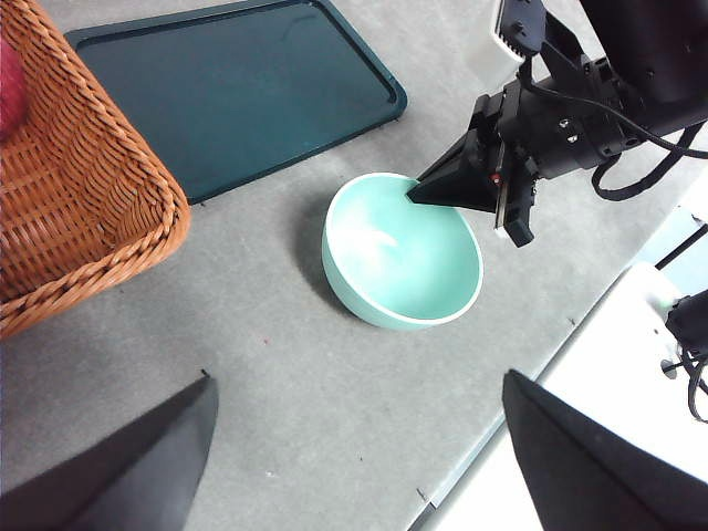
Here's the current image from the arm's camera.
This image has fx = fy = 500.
**Question:** distance camera the surface at 347,511
Report lengths in centimetres.
**Answer:** 30.5

**Question:** Depth check: which is nearer the camera, the surface at 33,99 or the dark tray at 238,89?
**Answer:** surface at 33,99

**Question:** Checking: how far is the surface at 389,330 from my camera right now, in centimetres?
**Answer:** 37.5

